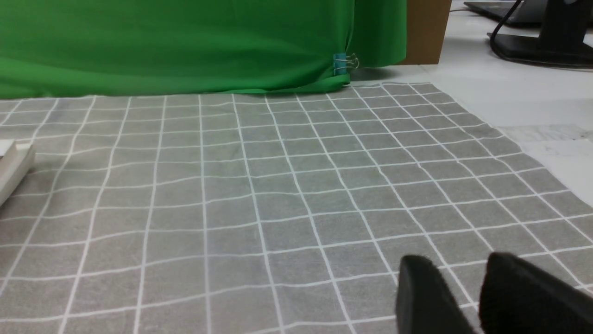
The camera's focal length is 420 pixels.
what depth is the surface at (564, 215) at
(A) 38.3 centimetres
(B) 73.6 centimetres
A
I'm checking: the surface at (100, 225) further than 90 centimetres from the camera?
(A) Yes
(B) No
B
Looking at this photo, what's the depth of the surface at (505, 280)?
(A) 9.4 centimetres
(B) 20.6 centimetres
A
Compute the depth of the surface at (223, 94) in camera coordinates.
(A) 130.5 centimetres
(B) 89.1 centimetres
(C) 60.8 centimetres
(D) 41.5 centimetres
C
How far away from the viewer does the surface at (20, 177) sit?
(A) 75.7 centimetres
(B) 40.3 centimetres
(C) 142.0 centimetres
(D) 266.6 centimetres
B
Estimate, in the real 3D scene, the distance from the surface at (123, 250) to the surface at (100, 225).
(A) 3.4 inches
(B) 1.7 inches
B
